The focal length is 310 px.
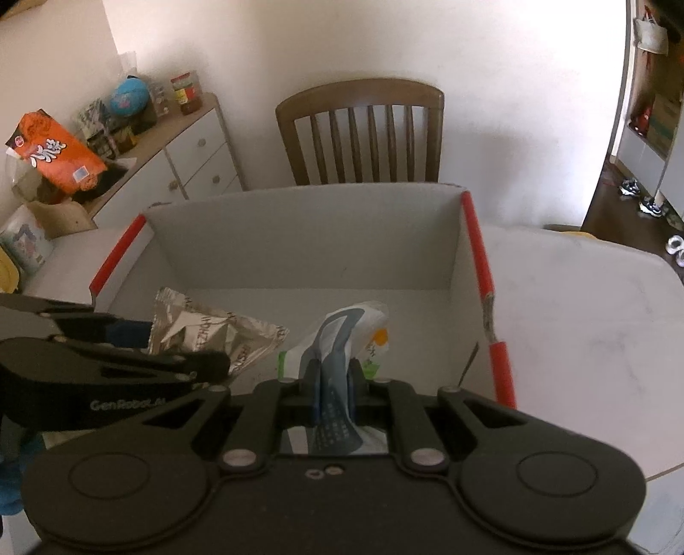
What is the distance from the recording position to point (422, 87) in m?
0.69

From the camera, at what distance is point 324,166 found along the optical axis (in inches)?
35.37

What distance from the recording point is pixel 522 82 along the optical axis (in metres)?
0.63

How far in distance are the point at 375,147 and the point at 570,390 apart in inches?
33.44

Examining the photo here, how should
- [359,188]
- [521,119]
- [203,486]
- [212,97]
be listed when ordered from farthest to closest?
[212,97] > [521,119] > [359,188] > [203,486]

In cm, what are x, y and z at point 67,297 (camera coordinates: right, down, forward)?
(-41.5, 0.8, 36.6)

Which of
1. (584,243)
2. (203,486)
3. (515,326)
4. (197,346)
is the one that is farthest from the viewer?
(584,243)

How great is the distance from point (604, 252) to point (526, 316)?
17.0cm

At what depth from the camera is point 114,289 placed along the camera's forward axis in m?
0.22

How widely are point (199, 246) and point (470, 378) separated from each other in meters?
0.25

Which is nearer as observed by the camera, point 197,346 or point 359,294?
point 197,346

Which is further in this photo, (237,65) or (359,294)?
(237,65)

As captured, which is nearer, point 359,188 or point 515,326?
point 359,188

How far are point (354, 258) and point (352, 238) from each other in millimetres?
21

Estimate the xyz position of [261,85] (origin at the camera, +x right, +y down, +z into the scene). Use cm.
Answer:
(-22.3, -63.1, 80.4)

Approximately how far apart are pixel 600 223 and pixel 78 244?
2.37m

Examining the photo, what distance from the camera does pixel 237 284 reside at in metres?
0.31

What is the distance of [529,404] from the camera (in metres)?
0.20

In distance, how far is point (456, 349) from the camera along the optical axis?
0.22 meters

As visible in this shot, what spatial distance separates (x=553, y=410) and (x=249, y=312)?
282 millimetres

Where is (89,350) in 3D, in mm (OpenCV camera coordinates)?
(-105, 25, 105)

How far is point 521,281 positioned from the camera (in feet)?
0.90

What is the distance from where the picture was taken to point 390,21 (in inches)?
23.54
